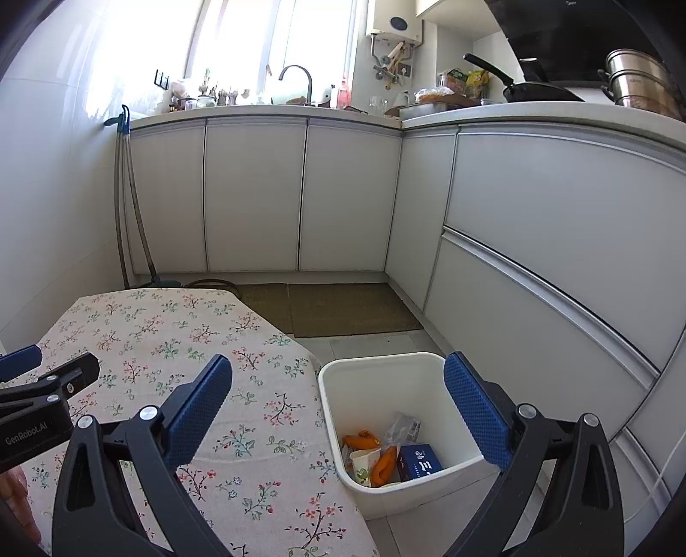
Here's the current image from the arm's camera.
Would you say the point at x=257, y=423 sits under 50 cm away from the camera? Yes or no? yes
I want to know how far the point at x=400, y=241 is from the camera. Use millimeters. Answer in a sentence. The camera is separated from the point at x=400, y=241 by 1066 mm.
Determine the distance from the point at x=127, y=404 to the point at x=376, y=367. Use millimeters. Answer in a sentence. Taking depth into account, the point at x=127, y=404 and the point at x=376, y=367 are 392 mm apart.
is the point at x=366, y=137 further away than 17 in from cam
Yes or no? yes
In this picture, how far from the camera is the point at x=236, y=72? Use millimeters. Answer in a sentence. The range from the camera to the point at x=236, y=72 is 1163 mm.
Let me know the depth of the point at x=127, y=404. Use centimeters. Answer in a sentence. The camera is separated from the point at x=127, y=404 by 25.3 cm.
